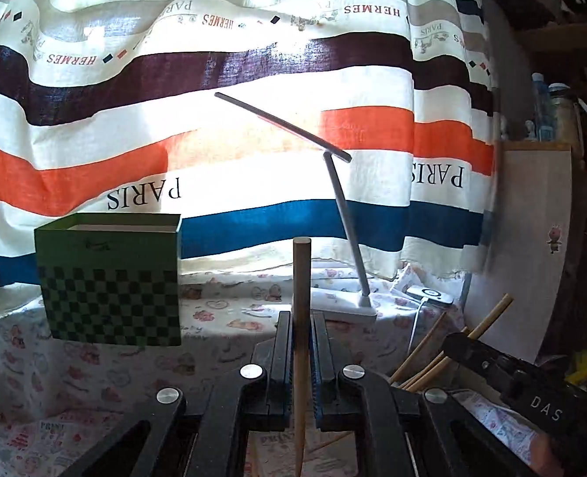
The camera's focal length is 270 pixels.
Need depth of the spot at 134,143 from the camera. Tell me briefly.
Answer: Roughly 29.4 cm.
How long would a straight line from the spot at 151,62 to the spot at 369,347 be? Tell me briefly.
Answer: Around 51.4 cm.
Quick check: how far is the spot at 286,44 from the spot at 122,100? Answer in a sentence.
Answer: I'd say 26.2 cm.
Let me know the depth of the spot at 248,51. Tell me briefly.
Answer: Around 36.2 cm.
